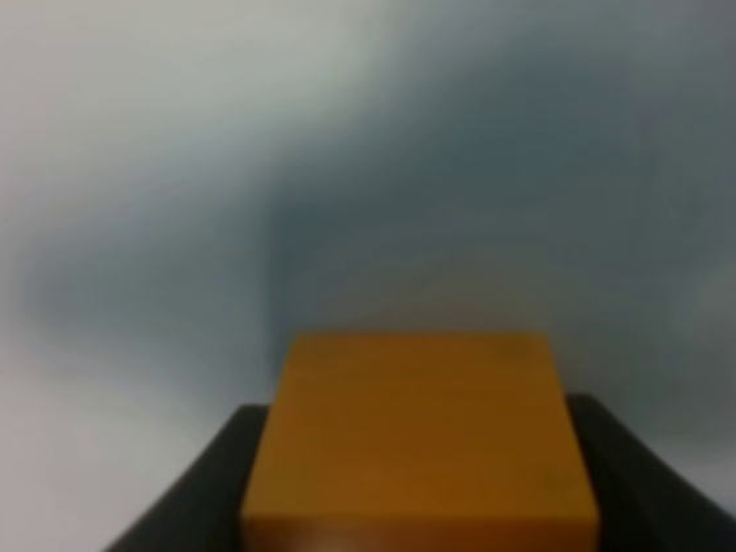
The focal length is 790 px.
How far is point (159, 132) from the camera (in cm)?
11.7
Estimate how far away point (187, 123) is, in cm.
11.7
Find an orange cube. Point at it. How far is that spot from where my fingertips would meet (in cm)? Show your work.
Where the fingertips would meet: pixel (398, 437), depth: about 12.0 cm
Orange cube: pixel (407, 441), depth: about 11.1 cm
Forward = object depth - fingertip depth = 11.1 - 12.0 = -0.9 cm
Right of the fingertips: about 0.1 cm
Down from the fingertips: about -0.2 cm
Straight-line distance = sqrt(forward^2 + right^2 + down^2) = sqrt((-0.9)^2 + 0.1^2 + (-0.2)^2) = 0.9 cm
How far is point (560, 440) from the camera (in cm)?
11.0
